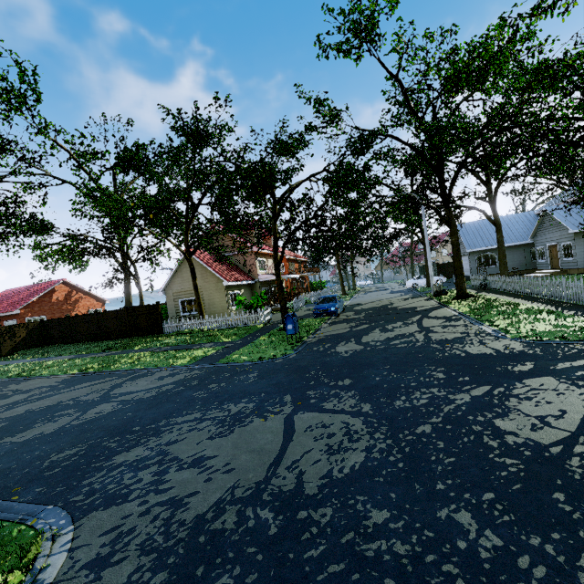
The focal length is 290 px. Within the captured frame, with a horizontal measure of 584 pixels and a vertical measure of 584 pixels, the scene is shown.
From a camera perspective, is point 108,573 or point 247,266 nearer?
point 108,573

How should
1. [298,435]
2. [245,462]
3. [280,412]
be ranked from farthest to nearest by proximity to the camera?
[280,412]
[298,435]
[245,462]

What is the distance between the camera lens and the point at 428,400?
5.60 m

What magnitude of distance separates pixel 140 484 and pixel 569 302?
16817 millimetres

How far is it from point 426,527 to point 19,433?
879cm

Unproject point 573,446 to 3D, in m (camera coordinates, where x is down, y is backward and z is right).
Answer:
(1.98, -3.74, 3.60)

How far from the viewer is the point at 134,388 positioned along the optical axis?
30.7 ft

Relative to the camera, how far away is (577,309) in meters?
11.2

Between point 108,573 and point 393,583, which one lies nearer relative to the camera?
point 393,583

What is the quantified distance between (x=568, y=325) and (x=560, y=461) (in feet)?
26.1

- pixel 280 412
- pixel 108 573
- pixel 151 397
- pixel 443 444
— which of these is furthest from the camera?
pixel 151 397

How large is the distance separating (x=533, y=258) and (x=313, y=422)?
35373 mm

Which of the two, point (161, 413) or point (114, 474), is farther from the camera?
point (161, 413)

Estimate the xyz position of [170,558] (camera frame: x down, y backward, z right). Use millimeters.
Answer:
(2690, -2943, -1228)

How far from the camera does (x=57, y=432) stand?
6617mm

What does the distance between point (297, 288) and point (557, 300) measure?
108 feet

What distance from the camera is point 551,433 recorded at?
13.3 feet

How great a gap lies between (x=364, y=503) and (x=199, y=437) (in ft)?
10.9

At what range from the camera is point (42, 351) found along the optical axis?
2203 cm

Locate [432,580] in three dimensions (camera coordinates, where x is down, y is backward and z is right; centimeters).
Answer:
(236, -239, 115)

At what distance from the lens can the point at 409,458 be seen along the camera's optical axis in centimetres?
396

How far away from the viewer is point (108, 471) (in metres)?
4.72

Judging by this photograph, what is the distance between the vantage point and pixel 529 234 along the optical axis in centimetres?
3027
